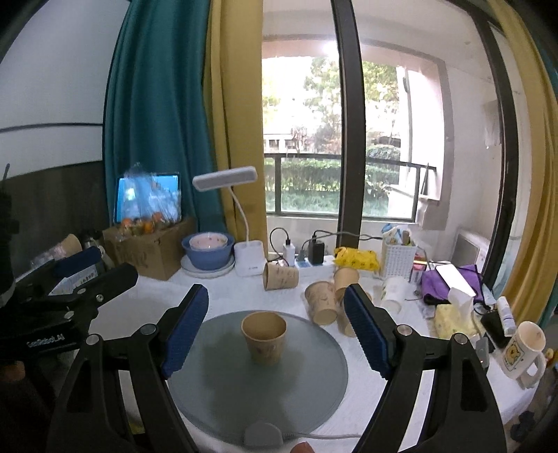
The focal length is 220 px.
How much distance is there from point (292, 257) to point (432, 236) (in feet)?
6.701

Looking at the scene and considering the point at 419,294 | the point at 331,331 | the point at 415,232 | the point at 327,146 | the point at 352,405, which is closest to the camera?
the point at 352,405

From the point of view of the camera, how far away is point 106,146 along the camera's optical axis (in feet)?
1.685

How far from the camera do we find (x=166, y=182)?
66.3 cm

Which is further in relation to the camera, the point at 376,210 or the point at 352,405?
the point at 376,210

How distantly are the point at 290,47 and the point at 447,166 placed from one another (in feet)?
6.382

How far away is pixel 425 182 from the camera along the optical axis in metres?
1.949

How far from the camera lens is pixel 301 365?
0.317 meters

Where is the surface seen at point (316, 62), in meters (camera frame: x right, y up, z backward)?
(0.149, 0.620, -0.624)

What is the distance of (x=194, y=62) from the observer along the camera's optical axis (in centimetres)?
44.7

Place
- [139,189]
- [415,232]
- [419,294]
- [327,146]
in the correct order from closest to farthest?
[419,294]
[139,189]
[327,146]
[415,232]

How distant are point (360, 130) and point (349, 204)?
0.246 metres

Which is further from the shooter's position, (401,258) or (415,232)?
(415,232)

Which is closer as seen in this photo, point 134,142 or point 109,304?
point 109,304

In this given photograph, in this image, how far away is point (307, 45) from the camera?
0.601m

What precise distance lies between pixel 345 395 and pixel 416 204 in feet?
7.628

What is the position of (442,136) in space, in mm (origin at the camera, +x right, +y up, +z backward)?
(1664, 919, -1530)

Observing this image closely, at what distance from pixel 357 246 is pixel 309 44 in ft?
2.612

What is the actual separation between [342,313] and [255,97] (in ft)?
1.918

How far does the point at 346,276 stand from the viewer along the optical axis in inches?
19.96

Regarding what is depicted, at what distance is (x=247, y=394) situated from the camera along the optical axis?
0.257 meters

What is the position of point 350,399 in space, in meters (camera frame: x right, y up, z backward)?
(0.115, -0.265, -0.238)

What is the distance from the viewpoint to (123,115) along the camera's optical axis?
0.539m
